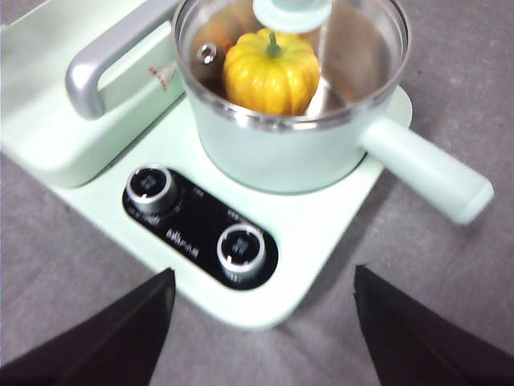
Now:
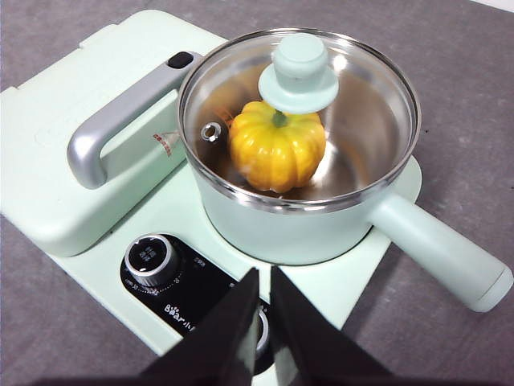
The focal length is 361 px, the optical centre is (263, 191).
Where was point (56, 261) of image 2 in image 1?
[59, 195]
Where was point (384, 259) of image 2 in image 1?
[373, 193]
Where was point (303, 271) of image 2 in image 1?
[296, 199]
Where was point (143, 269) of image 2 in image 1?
[144, 195]
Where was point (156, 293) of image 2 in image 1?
[158, 219]
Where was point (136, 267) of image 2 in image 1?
[137, 193]
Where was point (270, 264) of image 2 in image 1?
[264, 193]
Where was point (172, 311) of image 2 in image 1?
[174, 235]
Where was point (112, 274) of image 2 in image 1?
[114, 202]
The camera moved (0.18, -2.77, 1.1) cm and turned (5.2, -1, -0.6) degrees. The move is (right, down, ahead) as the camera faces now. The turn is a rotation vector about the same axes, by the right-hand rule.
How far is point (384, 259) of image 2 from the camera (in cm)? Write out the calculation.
In image 1: (373, 193)
Lens distortion: small
Without the rotation = (373, 193) rotated by (-5.2, 1, 0.6) degrees = (380, 227)
Parallax in y = 227 - 259 = -32 px
Pixels from centre = 227 - 191 = 36 px
Depth = (focal length * move down - pixels from centre * move ahead) / parallax = (361 * (-2.77) - 36 * 1.1) / (-32) = (-999.97 - 39.6) / (-32) = -1039.57 / (-32) = 32.5 cm
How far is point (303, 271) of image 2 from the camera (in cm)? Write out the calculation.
In image 1: (296, 199)
Lens distortion: small
Without the rotation = (296, 199) rotated by (-5.2, 1, 0.6) degrees = (302, 232)
Parallax in y = 232 - 271 = -39 px
Pixels from centre = 232 - 191 = 41 px
Depth = (focal length * move down - pixels from centre * move ahead) / parallax = (361 * (-2.77) - 41 * 1.1) / (-39) = (-999.97 - 45.1) / (-39) = -1045.07 / (-39) = 26.8 cm
